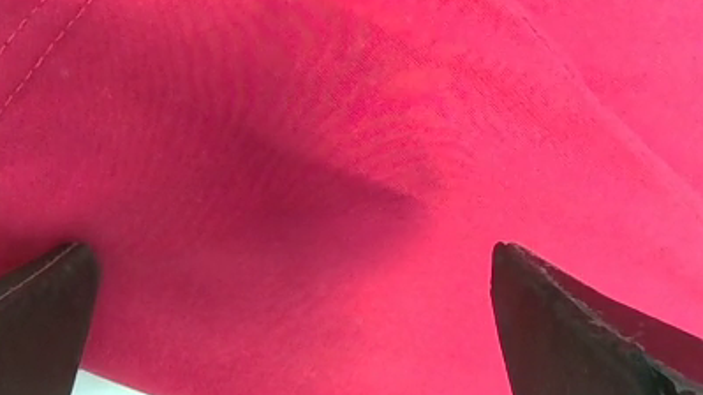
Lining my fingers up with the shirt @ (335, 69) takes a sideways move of 0.4 inches right.
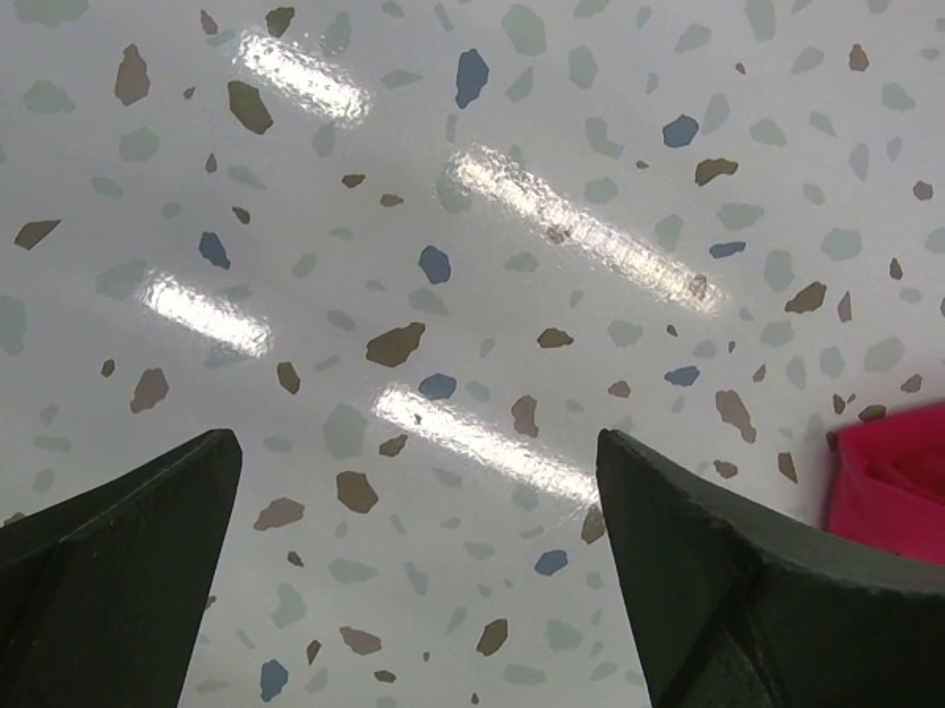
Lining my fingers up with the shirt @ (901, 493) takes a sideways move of 7.5 inches right.
